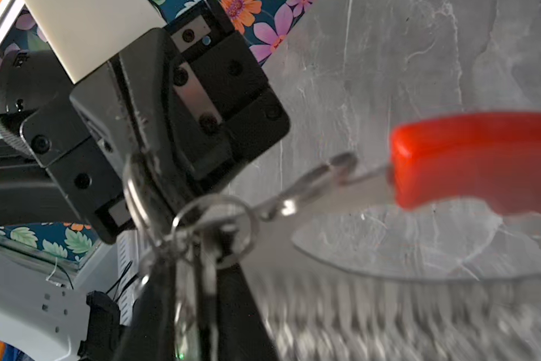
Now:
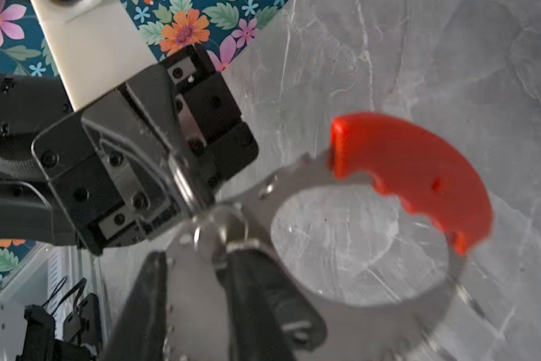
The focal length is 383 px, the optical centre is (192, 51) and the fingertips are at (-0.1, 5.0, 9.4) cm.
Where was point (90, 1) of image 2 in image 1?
out of view
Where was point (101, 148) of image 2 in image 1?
[92, 131]
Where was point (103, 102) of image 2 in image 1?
[92, 78]
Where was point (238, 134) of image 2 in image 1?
[263, 106]
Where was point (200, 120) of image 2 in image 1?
[214, 93]
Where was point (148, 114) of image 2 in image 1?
[132, 93]
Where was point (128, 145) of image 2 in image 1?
[105, 132]
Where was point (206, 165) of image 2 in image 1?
[219, 147]
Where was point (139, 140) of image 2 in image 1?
[114, 128]
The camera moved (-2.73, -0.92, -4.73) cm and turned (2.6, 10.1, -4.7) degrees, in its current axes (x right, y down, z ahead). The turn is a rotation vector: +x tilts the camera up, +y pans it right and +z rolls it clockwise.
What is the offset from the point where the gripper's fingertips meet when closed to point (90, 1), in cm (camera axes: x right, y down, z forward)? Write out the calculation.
In image 1: out of view, so can't triangulate
Depth by eye ≈ 17.9 cm
Right of the camera = (x − centre x) × depth ÷ focal length = (90 − 192) × 17.9 ÷ 383 = -4.8 cm
Down from the camera = (y − centre y) × depth ÷ focal length = (1 − 51) × 17.9 ÷ 383 = -2.3 cm
Offset = (right, down, depth) − fingertips = (-4.8, -2.3, 17.9) − (-0.1, 5.0, 9.4) = (-4.7, -7.3, 8.5) cm
Between the fingers? no
